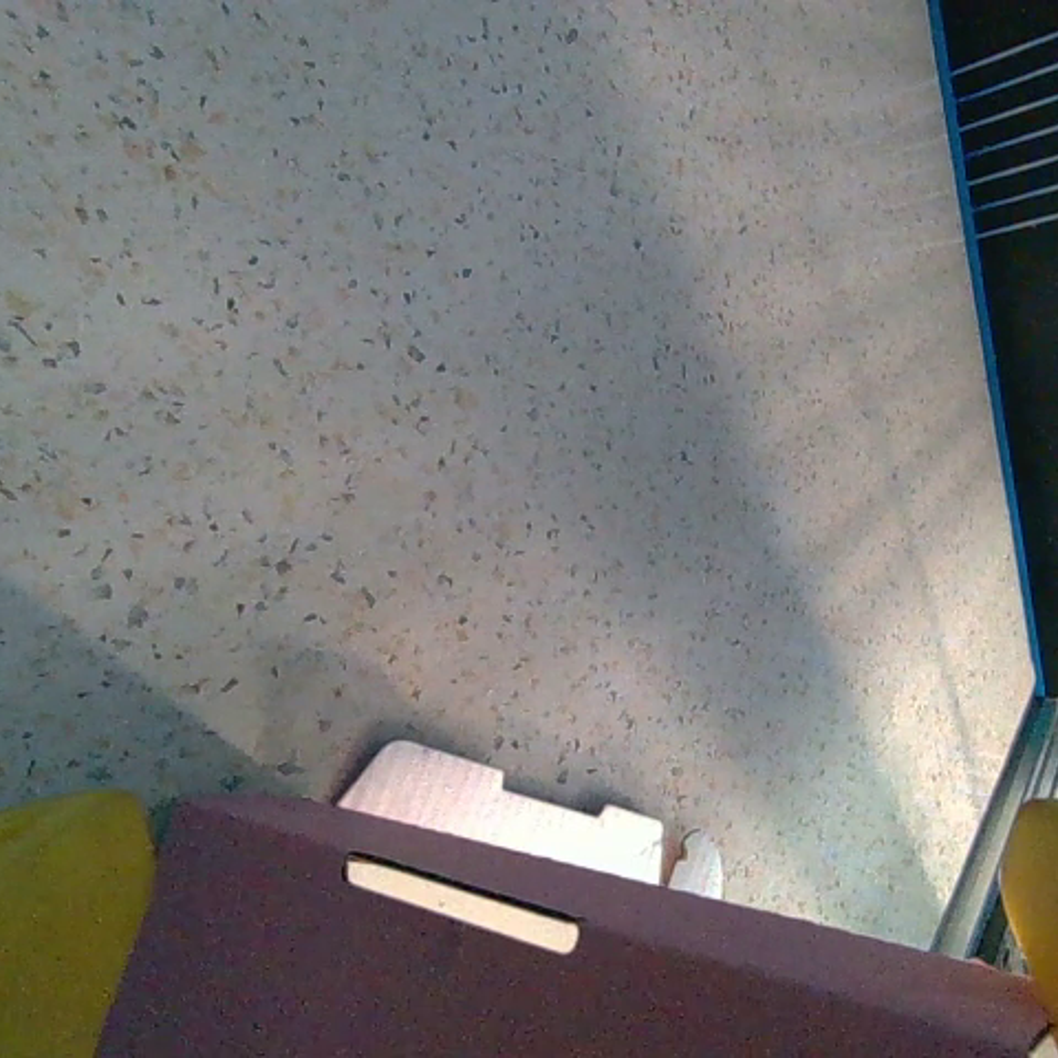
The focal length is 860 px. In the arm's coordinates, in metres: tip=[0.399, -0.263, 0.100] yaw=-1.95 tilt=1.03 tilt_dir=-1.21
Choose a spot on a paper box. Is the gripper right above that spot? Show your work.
Paper box: pixel (514, 970)
Spot straight below the gripper: (184, 769)
Gap right in the picture ≈ 0.001 m
Gap up in the picture ≈ -0.016 m
Picture right, in the arm's axes = (cos(yaw), sin(yaw)) = (cos(-1.95), sin(-1.95)) = (-0.370, -0.929)
Picture up, in the arm's axes = (-sin(yaw), cos(yaw)) = (0.929, -0.370)
Move = gap right * picture right + gap up * picture up = 0.001 * (-0.370, -0.929) + (-0.016) * (0.929, -0.370) = (-0.015, 0.005) m
Target = tip + move = (0.399, -0.263) + (-0.015, 0.005) = (0.384, -0.258) m
Length of the move = sqrt((-0.015)^2 + 0.005^2) = 0.016 m
Lined up (within 0.02 m)? 0.016 < 0.02, so yes
